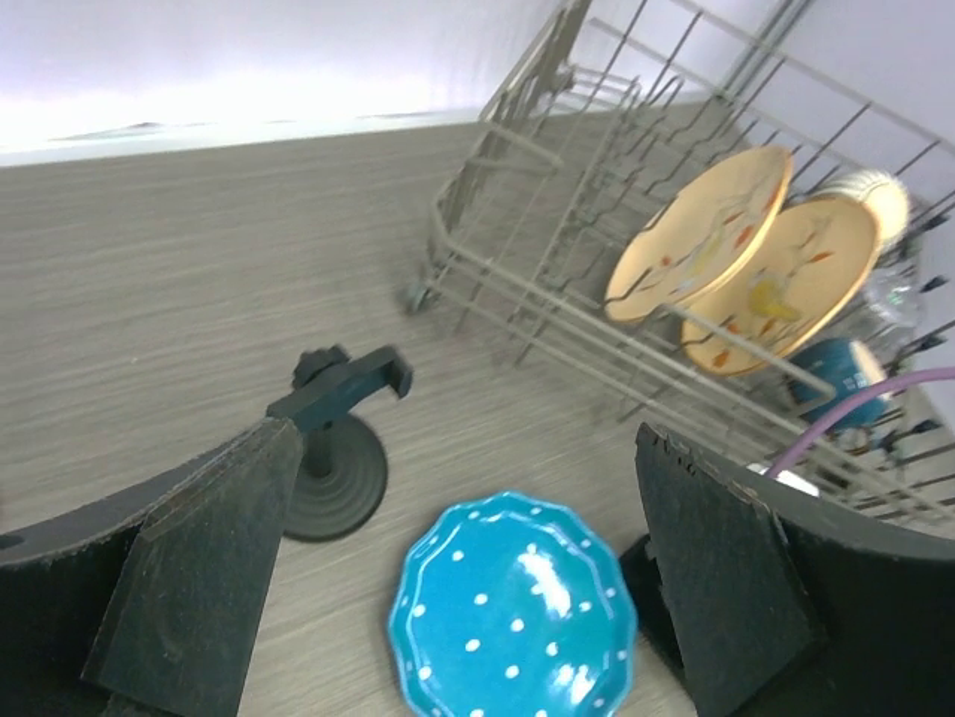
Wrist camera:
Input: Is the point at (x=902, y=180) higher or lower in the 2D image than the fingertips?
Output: higher
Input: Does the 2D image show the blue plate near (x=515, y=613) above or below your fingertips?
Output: below
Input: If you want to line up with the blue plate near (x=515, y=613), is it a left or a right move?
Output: right
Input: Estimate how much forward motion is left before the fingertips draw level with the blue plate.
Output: approximately 6.1 cm
